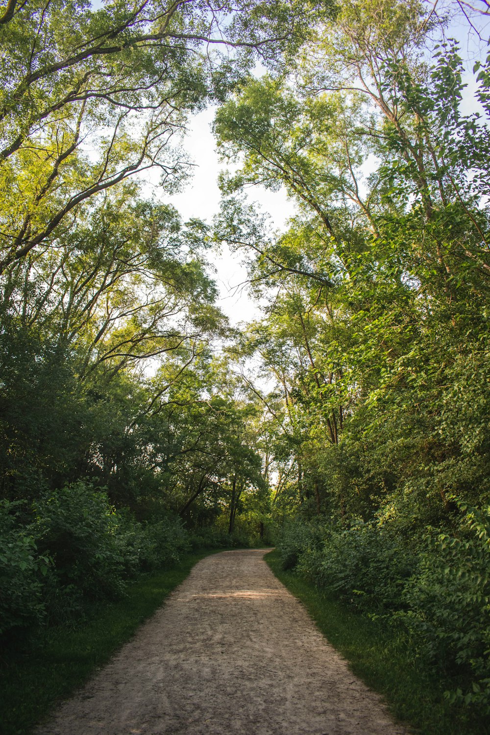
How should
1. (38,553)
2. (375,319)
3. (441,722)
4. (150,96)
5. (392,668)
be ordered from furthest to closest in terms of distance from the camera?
(150,96), (375,319), (38,553), (392,668), (441,722)

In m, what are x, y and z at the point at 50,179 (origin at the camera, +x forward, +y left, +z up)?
(13.68, 6.45, 6.24)

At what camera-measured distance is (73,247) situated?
1578 centimetres

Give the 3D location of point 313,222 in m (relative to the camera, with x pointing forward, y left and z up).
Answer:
(15.07, -2.51, 5.28)

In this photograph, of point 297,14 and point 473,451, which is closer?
point 473,451

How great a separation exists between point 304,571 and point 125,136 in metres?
16.6

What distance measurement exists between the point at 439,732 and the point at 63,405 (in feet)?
37.2

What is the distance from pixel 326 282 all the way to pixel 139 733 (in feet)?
40.5

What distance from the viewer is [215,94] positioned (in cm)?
1248

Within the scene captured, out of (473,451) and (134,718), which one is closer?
(134,718)

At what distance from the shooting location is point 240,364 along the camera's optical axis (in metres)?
25.3

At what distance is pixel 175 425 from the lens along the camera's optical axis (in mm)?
27250

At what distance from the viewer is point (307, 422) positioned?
15.9 metres

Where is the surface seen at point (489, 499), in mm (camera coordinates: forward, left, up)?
(6910, -4092, -2208)

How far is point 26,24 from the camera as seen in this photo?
33.0ft

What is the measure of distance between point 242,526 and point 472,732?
44873 mm

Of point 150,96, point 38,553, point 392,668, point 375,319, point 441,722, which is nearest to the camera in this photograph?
point 441,722

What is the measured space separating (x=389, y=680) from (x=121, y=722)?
9.06 feet

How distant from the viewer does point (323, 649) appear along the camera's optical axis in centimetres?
575

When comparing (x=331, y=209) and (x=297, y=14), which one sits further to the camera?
(x=331, y=209)

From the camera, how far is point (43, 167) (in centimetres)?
1428

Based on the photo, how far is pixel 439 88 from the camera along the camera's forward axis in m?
6.42

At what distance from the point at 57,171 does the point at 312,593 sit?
1480 centimetres
